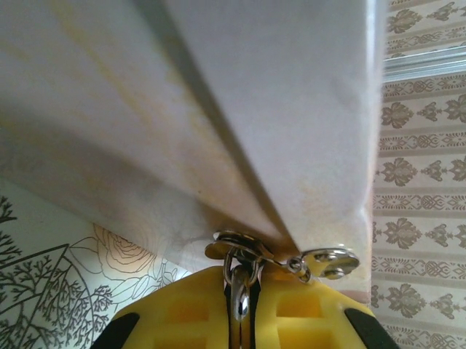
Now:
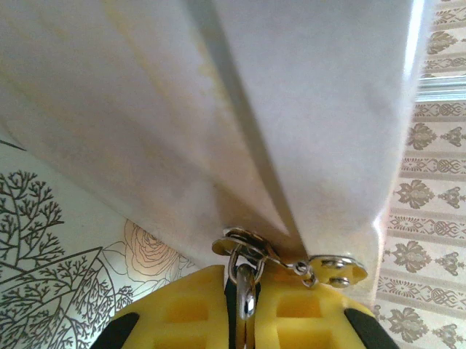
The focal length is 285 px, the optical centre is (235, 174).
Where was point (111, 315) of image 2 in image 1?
[88, 319]
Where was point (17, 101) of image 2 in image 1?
out of view
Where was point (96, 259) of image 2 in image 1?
[62, 258]
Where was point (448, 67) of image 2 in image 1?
[417, 44]
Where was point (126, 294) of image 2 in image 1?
[103, 294]
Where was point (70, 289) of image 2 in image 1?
[34, 294]
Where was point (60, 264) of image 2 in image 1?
[16, 266]
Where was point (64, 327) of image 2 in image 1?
[30, 337]
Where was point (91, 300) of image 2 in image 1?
[61, 304]
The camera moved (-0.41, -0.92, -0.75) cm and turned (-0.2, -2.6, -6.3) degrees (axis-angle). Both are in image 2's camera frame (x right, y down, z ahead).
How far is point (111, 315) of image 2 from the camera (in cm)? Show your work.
Match in image 1: (88, 319)
Lens distortion: small
Without the rotation = (88, 319) rotated by (0.2, 2.6, 6.3) degrees = (90, 299)
Shift in x = 90 − 111 = -21 px
Pixels from centre = 90 − 235 = -145 px
Depth = (focal length × move right − pixels from centre × move ahead) ÷ shift = (285 × (-0.41) − (-145) × (-0.75)) ÷ (-21) = (-116.85 − 108.75) ÷ (-21) = -225.6 ÷ (-21) = 10.7 cm
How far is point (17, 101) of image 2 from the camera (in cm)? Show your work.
Match in image 1: out of view, so can't triangulate
Depth ≈ 6.3 cm
